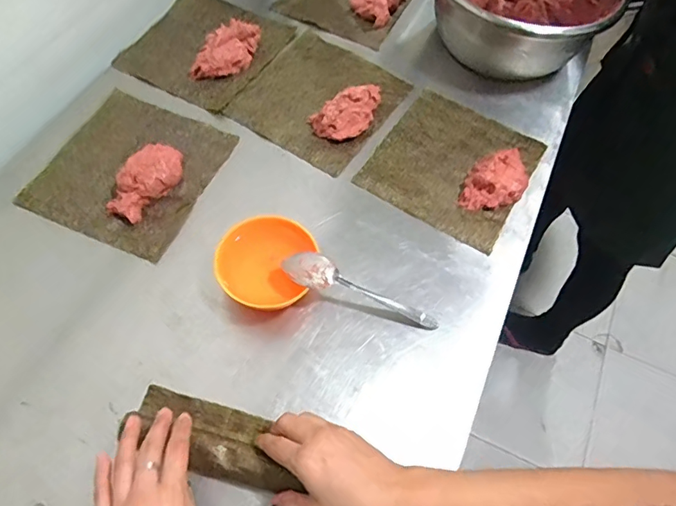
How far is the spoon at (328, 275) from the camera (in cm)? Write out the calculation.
Edges: (281, 264), (435, 319)
Actual size across the view ≈ 17.1 cm
Apparent size = sqrt((435 - 281)^2 + (319 - 264)^2) = 164 px
Focal length ≈ 500 px
Depth = focal length * actual size / apparent size = 500 * 17.1 / 164 = 52.1 cm
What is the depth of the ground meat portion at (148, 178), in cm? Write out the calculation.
Edges: (110, 213), (175, 149)
Actual size across the view ≈ 10.8 cm
Apparent size = sqrt((175 - 110)^2 + (213 - 149)^2) = 91 px
Depth = focal length * actual size / apparent size = 500 * 10.8 / 91 = 59.3 cm
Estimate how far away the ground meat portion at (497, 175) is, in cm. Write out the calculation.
Edges: (462, 183), (528, 182)
Actual size across the view ≈ 8.1 cm
Apparent size = sqrt((528 - 462)^2 + (183 - 182)^2) = 66 px
Depth = focal length * actual size / apparent size = 500 * 8.1 / 66 = 61.4 cm
